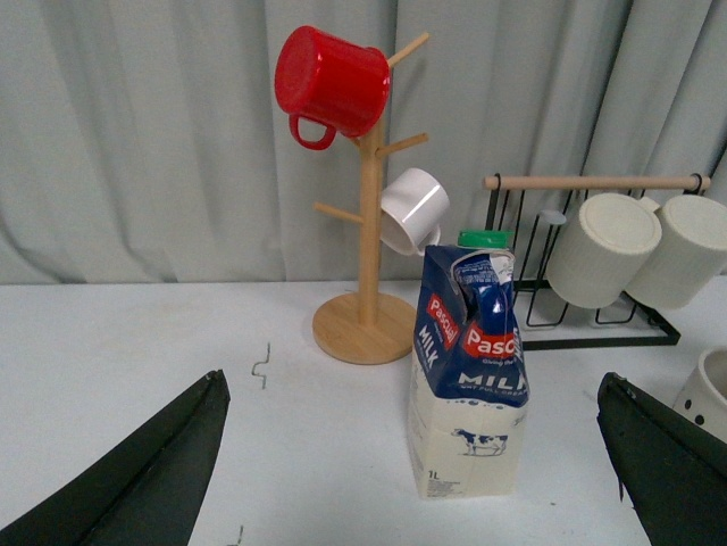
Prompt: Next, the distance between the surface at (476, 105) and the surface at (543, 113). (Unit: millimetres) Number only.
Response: 76

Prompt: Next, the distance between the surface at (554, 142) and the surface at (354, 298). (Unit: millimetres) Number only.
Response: 287

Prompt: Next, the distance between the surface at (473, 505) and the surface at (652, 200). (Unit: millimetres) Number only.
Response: 340

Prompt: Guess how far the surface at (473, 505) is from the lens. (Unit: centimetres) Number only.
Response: 34.1

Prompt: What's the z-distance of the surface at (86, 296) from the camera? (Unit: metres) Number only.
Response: 0.581

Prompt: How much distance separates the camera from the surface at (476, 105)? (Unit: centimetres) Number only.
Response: 47.1

